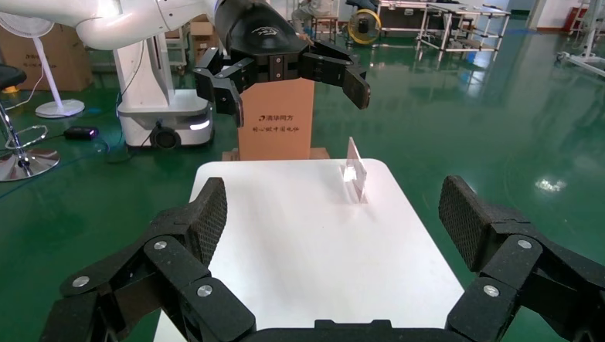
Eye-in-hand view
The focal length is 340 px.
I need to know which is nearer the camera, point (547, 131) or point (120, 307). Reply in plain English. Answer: Out of point (547, 131) and point (120, 307), closest to the camera is point (120, 307).
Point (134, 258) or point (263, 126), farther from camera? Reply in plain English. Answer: As for point (134, 258) and point (263, 126), the farther away is point (263, 126).
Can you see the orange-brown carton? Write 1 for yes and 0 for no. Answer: 1
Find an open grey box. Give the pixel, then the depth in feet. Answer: I can't spot any open grey box.
